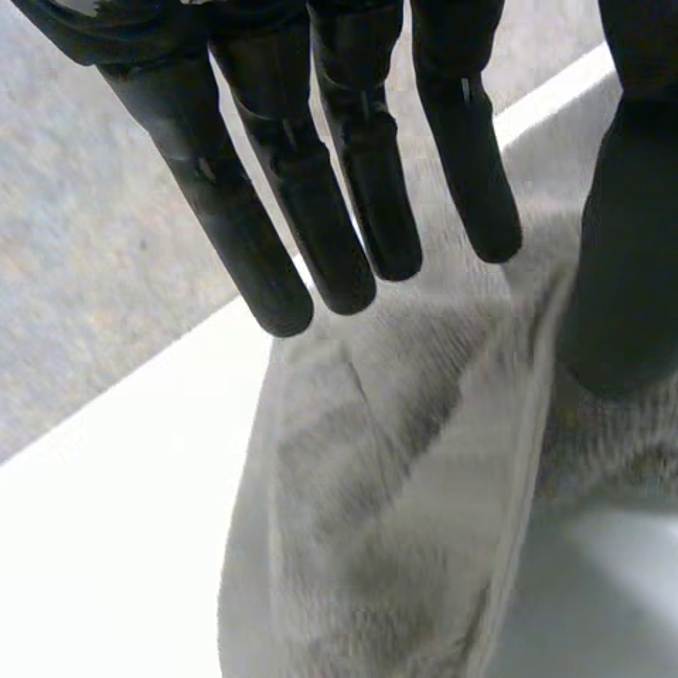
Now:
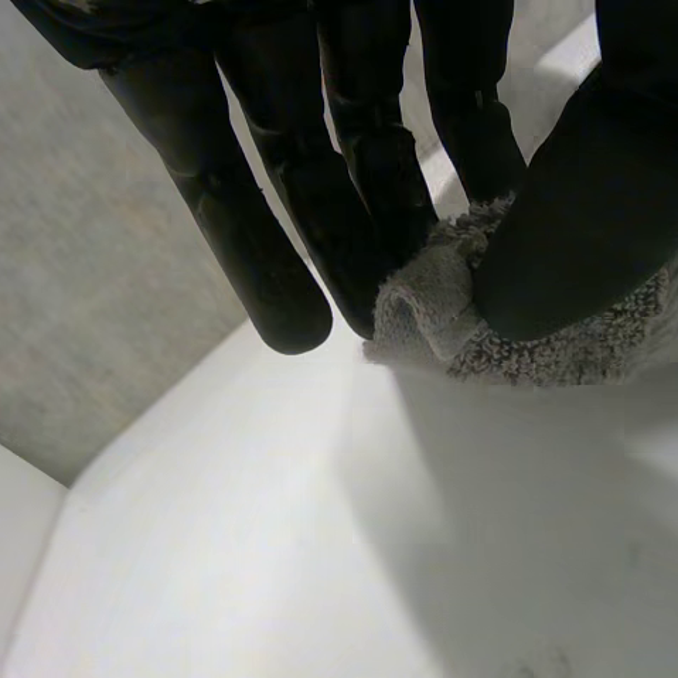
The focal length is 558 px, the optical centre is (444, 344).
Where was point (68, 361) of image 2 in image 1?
out of view
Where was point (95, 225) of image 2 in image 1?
out of view
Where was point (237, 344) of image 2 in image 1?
[109, 406]
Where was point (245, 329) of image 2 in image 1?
[123, 387]
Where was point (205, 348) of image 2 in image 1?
[77, 403]
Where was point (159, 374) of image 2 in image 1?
[18, 428]
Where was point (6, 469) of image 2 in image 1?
out of view
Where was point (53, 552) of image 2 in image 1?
out of view
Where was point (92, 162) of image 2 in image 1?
out of view
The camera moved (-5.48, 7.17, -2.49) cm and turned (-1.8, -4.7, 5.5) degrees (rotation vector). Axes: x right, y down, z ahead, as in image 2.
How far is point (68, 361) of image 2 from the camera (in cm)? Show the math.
Match in image 1: out of view, so can't triangulate
Estimated depth: about 57.4 cm
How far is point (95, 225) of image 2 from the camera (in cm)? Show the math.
Match in image 1: out of view, so can't triangulate
Estimated depth: about 55.7 cm
